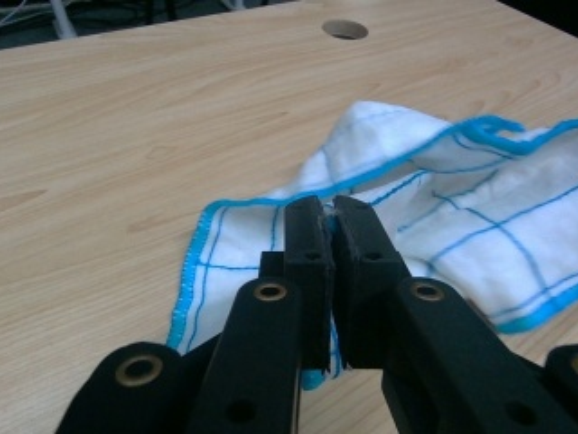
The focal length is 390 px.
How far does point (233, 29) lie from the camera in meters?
0.402

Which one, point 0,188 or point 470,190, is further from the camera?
point 0,188

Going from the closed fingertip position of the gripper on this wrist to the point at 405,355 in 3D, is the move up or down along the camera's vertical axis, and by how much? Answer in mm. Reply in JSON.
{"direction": "down", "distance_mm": 17}

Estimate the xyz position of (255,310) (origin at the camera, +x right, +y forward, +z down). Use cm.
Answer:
(-0.6, 6.7, 1.6)

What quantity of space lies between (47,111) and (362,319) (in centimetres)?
30.3

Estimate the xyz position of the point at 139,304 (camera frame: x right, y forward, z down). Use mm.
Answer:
(-74, 193, 43)

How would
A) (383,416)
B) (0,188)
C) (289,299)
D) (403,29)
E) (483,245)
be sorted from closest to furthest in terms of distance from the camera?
(289,299), (383,416), (483,245), (0,188), (403,29)

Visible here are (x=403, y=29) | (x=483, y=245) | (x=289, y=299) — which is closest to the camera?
(x=289, y=299)

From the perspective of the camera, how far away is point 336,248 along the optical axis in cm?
9.5

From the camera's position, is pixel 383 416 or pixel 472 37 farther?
pixel 472 37

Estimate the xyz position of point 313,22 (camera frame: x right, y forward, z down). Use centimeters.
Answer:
(2.7, 42.7, -21.2)

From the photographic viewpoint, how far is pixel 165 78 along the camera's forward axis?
331 mm

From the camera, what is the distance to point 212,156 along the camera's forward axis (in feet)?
0.885

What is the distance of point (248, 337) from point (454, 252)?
156mm

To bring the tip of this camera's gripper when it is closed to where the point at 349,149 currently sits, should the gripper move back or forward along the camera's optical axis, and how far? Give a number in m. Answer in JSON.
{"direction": "forward", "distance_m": 0.092}

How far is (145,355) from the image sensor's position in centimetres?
6.0

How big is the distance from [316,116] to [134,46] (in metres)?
0.192

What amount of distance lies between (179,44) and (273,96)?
123 millimetres

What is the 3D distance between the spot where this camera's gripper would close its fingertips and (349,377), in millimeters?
92

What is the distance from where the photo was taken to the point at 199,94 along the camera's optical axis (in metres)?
0.318

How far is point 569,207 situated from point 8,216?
30.6 cm

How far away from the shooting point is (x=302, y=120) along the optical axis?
12.00 inches

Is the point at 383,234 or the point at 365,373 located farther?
the point at 365,373

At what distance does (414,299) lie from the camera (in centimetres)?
7.0

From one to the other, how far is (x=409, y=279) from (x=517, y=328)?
5.41 inches

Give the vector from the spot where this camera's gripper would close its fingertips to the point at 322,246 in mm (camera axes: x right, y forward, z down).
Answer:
(-2, -27, -1)

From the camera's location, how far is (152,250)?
0.706ft
